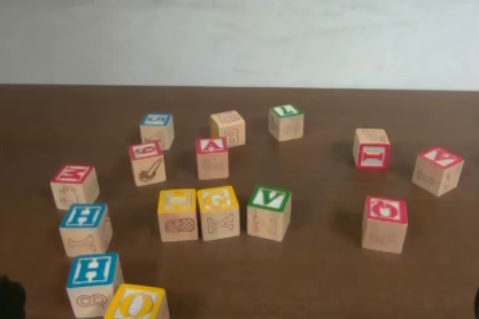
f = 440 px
(1) How far must the end effector move forward until its tips are level with the yellow block at (136, 303) in millimetres? Roughly is fine.
Solution: 124 mm.
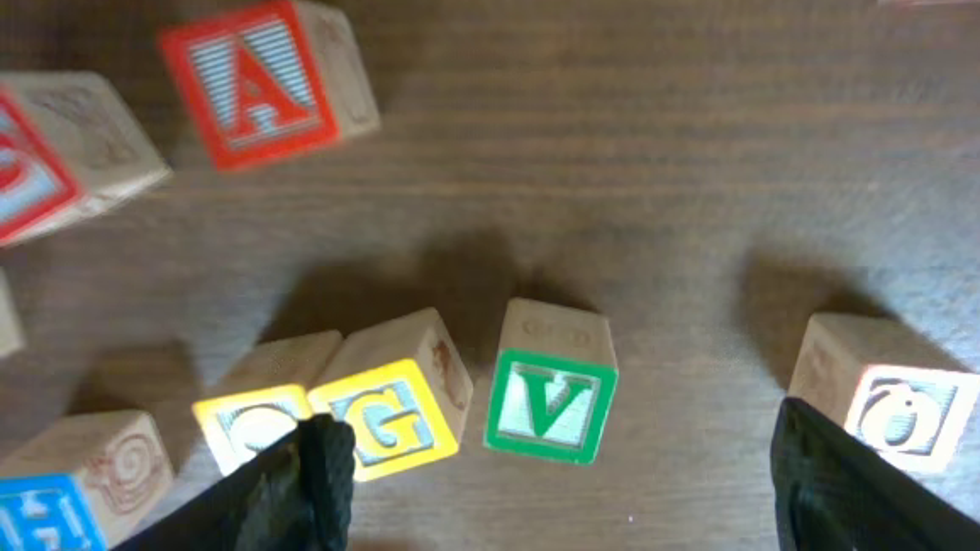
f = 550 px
(2) How far must the end effector move forward until its tips are level with the yellow block at (382, 399) in millimetres? Roughly is fine.
Solution: 40 mm.
